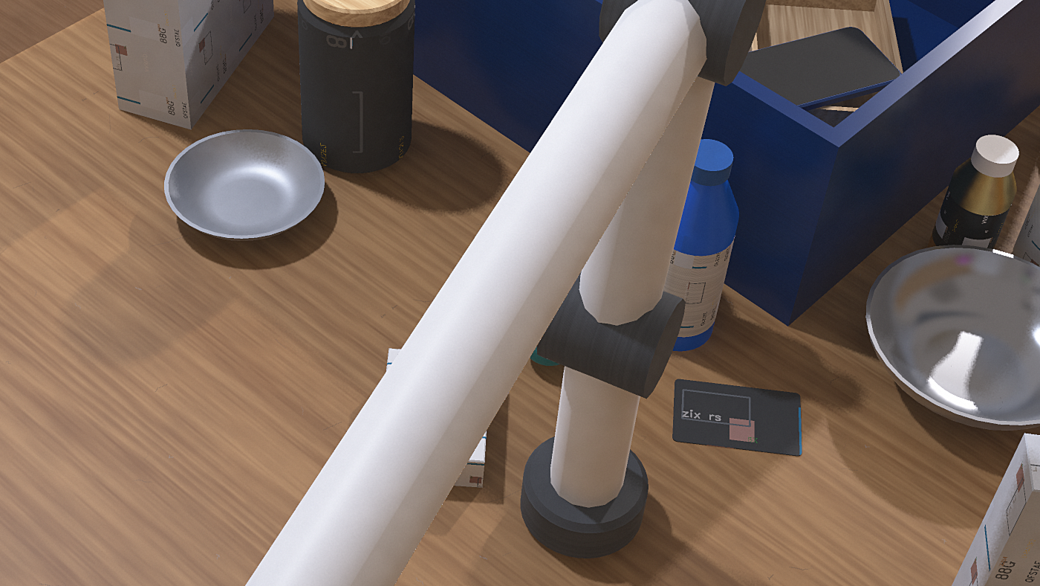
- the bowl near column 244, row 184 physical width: 0.11 metres
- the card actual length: 0.09 metres
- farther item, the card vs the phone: the phone
